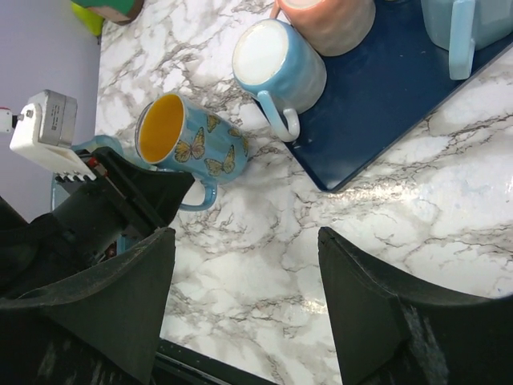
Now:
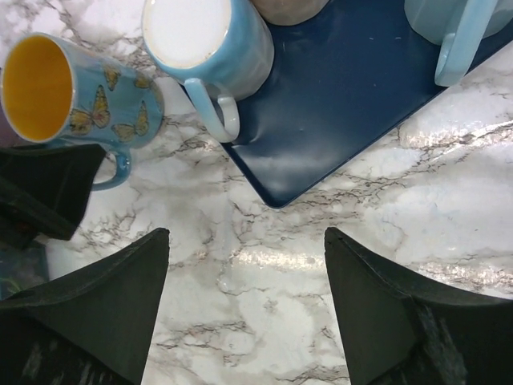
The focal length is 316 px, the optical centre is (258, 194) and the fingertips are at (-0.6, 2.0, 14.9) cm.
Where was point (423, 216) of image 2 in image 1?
[455, 193]
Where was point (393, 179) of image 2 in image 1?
[425, 162]
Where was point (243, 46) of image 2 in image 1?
[297, 66]
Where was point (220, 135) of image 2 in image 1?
[284, 135]
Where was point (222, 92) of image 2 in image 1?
[286, 104]
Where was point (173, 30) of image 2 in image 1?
[251, 61]
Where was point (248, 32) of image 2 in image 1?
[301, 56]
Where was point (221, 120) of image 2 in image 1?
[285, 125]
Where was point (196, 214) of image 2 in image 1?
[266, 204]
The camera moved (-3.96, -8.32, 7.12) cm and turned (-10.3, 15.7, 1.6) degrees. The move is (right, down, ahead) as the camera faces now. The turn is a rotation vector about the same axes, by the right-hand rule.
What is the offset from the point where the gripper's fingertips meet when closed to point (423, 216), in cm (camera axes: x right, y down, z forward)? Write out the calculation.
In image 1: (455, 193)
Lens distortion: small
Without the rotation = (455, 193) rotated by (10.3, -15.7, -1.6) degrees = (351, 135)
Disparity in y = 135 - 216 = -81 px
Pixels from centre = 135 - 194 = -59 px
Depth = (focal length · move down - pixels from centre · move ahead) / disparity = (316 · (-8.32) - (-59) · 7.12) / (-81) = (-2629.12 - (-420.08)) / (-81) = -2209.04 / (-81) = 27.3 cm
Right of the camera ≈ 14.4 cm
Down from the camera ≈ 2.0 cm
Offset = (right, down, depth) - fingertips = (14.4, 2.0, 27.3) - (-0.6, 2.0, 14.9) = (15.0, 0.0, 12.4) cm
If I closed now, would that point be between the fingertips? no
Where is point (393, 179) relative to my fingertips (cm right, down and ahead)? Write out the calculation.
In image 1: (425, 162)
Lens distortion: small
Without the rotation = (425, 162) rotated by (10.3, -15.7, -1.6) degrees = (328, 105)
Disparity in y = 105 - 179 = -74 px
Pixels from centre = 105 - 194 = -89 px
Depth = (focal length · move down - pixels from centre · move ahead) / disparity = (316 · (-8.32) - (-89) · 7.12) / (-74) = (-2629.12 - (-633.68)) / (-74) = -1995.44 / (-74) = 27.0 cm
Right of the camera = (x - centre x) · depth / focal length = (393 - 258) · 27.0 / 316 = 11.5 cm
Down from the camera = (y - centre y) · depth / focal length = (179 - 194) · 27.0 / 316 = -1.3 cm
Offset = (right, down, depth) - fingertips = (11.5, -1.3, 27.0) - (-0.6, 2.0, 14.9) = (12.1, -3.3, 12.1) cm
If I closed now, would that point be between the fingertips? no
